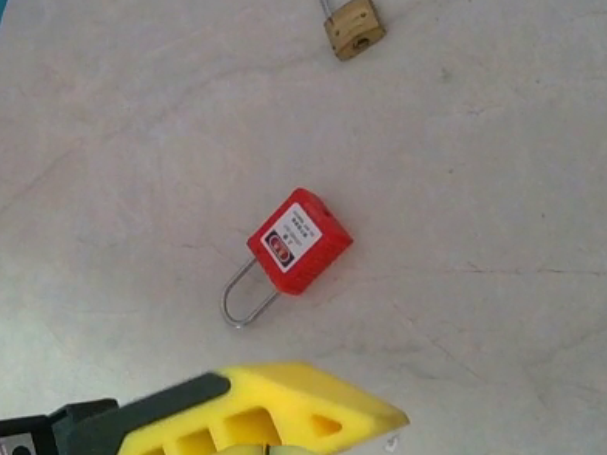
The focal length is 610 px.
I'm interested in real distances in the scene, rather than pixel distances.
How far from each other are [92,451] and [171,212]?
0.29 m

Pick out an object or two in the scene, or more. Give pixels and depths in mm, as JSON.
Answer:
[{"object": "table", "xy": [573, 186], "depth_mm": 279}]

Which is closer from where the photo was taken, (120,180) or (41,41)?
(120,180)

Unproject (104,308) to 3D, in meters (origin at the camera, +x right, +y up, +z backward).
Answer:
(-0.142, -0.058, -0.422)

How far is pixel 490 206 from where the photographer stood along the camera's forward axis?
0.30 m

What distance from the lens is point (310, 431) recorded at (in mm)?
126

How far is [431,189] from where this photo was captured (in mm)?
314

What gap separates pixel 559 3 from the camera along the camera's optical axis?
0.991 ft

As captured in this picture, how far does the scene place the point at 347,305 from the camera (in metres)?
0.32

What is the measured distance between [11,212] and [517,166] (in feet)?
1.37

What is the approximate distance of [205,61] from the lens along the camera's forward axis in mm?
426

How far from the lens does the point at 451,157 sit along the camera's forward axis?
0.31 m

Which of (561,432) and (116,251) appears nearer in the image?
(561,432)

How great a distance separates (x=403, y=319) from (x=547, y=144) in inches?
4.15

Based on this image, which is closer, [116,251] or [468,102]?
[468,102]

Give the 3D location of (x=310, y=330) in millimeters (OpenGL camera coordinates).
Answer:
(3, -56, -331)

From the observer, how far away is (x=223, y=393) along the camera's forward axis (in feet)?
0.42

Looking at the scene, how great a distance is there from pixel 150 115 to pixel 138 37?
74 millimetres
